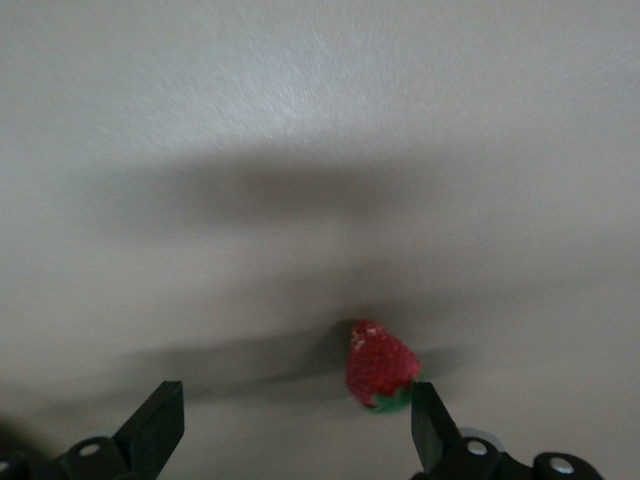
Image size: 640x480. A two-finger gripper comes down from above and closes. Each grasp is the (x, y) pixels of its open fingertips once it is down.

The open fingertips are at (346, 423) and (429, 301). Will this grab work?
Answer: Yes

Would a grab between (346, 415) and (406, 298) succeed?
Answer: Yes

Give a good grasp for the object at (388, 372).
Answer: [[316, 377], [433, 337]]

